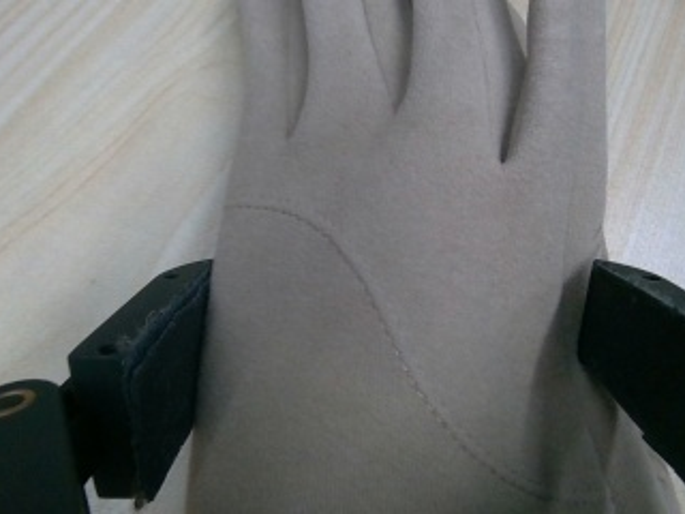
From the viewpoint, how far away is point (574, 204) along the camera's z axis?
4.01 inches

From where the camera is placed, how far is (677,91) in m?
0.137

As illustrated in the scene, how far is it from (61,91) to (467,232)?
4.72 inches

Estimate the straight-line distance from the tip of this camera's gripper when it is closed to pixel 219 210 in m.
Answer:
0.049

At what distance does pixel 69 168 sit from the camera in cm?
12.6

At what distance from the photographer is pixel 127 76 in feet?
0.446

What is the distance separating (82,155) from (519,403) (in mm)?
124

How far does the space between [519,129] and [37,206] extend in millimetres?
122

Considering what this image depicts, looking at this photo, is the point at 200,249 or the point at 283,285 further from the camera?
the point at 200,249

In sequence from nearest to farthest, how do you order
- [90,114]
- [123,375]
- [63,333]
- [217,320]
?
[123,375] → [217,320] → [63,333] → [90,114]

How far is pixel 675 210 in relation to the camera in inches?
4.84

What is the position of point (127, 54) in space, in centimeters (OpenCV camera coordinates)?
(-6.3, -6.0, 13.9)

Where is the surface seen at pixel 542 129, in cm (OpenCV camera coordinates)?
(4.7, -3.0, 10.8)

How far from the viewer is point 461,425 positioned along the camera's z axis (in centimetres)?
8.2

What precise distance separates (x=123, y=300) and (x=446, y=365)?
78 mm

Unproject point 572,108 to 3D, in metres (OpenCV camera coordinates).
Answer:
(0.058, -0.037, 0.114)

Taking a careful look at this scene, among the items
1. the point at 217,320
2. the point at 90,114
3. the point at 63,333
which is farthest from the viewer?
the point at 90,114

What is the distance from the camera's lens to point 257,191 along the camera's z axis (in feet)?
0.340

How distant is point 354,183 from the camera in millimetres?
102

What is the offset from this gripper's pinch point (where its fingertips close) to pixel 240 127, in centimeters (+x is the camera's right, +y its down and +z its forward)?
(-4.1, -4.1, 0.9)

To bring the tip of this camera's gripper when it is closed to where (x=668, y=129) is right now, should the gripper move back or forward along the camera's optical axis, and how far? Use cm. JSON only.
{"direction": "forward", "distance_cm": 1.9}

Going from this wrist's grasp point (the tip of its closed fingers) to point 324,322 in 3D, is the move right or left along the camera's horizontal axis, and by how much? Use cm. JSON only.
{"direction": "left", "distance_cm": 1.8}

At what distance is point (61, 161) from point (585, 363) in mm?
137

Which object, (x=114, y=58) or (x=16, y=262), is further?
(x=114, y=58)

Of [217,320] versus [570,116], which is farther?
[570,116]

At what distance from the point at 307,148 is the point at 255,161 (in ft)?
0.040

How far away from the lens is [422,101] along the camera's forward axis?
0.110 metres
